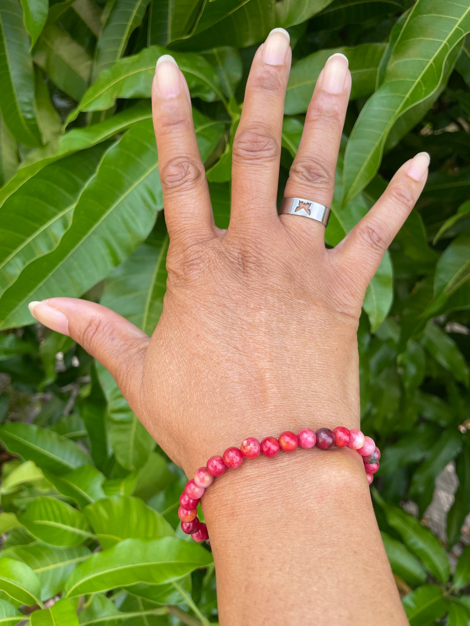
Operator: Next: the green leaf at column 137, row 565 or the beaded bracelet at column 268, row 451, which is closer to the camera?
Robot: The beaded bracelet
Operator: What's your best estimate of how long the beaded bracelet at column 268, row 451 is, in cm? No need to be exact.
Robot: 7 centimeters
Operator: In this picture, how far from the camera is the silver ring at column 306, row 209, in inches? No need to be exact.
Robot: 9 inches
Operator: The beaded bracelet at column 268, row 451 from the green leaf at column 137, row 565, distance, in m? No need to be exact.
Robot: 0.10 meters
